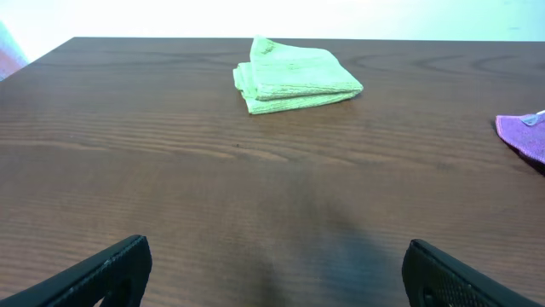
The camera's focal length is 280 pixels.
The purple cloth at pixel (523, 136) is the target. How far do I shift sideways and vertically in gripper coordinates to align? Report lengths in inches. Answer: Right 11.5 inches, down 2.0 inches
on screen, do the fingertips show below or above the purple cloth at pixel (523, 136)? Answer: Below
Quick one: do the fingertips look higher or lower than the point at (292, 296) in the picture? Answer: Higher
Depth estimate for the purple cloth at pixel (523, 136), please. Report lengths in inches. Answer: 12.7 inches
